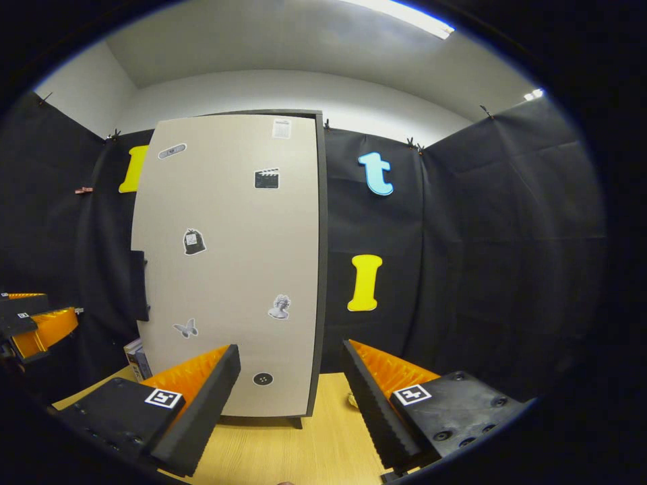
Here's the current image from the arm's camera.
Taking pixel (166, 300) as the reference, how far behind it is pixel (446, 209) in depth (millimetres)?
Something like 566 millimetres.
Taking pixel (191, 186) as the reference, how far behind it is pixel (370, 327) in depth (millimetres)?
Something like 604 millimetres.
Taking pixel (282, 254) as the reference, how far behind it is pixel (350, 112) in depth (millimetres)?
Something like 701 millimetres.
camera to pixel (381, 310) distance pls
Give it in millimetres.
It's roughly 936 millimetres from the lens.
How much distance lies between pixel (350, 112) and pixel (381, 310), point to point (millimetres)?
Somewhere around 1212 millimetres.
